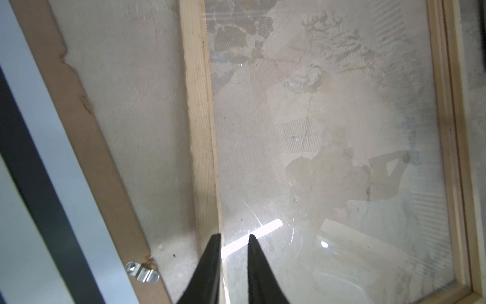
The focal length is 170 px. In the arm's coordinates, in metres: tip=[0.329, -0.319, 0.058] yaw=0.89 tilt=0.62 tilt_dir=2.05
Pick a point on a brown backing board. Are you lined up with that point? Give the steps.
Brown backing board: at (36, 19)
Going straight down, the gripper lands at: (220, 226)
Error right in the image ≈ -0.117 m
Error up in the image ≈ 0.127 m
Image right, in the arm's axes = (cos(yaw), sin(yaw)) = (cos(0.89), sin(0.89)) = (0.629, 0.777)
Image up, in the arm's axes = (-sin(yaw), cos(yaw)) = (-0.777, 0.629)
Move = error right × image right + error up × image up = -0.117 × (0.629, 0.777) + 0.127 × (-0.777, 0.629) = (-0.172, -0.011) m
Goal = tip + move = (0.329, -0.319) + (-0.172, -0.011) = (0.157, -0.330) m
Length of the move = √((-0.172)² + (-0.011)²) = 0.172 m
Lined up (within 0.02 m)? 0.172 ≥ 0.02, so no
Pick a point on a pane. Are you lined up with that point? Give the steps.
Pane: at (329, 157)
Going straight down, the gripper lands at: (220, 226)
Error right in the image ≈ 0.112 m
Error up in the image ≈ 0.049 m
Image right, in the arm's axes = (cos(yaw), sin(yaw)) = (cos(0.89), sin(0.89)) = (0.629, 0.777)
Image up, in the arm's axes = (-sin(yaw), cos(yaw)) = (-0.777, 0.629)
Move = error right × image right + error up × image up = 0.112 × (0.629, 0.777) + 0.049 × (-0.777, 0.629) = (0.032, 0.118) m
Goal = tip + move = (0.329, -0.319) + (0.032, 0.118) = (0.361, -0.201) m
Length of the move = √(0.032² + 0.118²) = 0.122 m
Lined up (within 0.02 m)? 0.122 ≥ 0.02, so no
